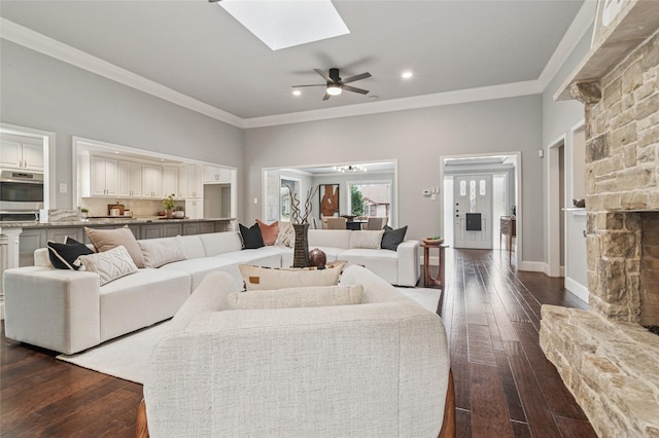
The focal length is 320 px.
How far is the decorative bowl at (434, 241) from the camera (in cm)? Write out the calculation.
Endpoints: (422, 241), (443, 241)
Actual size ≈ 27.7 cm
Size in pixels = 443 − 422 = 21 px
Distance = focal length × actual size / size in pixels = 320 × 27.7 / 21 = 422.1 cm
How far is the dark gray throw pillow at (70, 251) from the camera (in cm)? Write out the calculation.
Endpoints: (48, 252), (94, 252)
Actual size ≈ 35.8 cm
Size in pixels = 94 − 48 = 46 px
Distance = focal length × actual size / size in pixels = 320 × 35.8 / 46 = 249.0 cm
